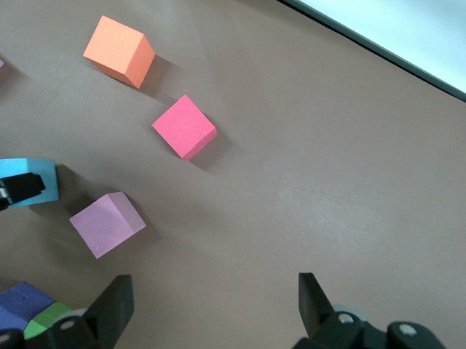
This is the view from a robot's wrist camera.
Drawing a vertical line through the blue block near column 10, row 166, how many of the orange block near column 119, row 49 and the blue block near column 10, row 166 lie strictly to its left in the picture: none or one?
None.
Scanning this photo from bottom to top, which of the purple block near column 111, row 221 or the green block near column 46, row 319 do you reach last?
The purple block.
Going to the purple block near column 111, row 221 after the blue block near column 10, row 166, would the gripper head left or right?
Right.
If you stuck a marker halfway between the orange block near column 119, row 49 and the green block near column 46, row 319, which side of the marker would the green block near column 46, row 319 be on, left or right?
Left.
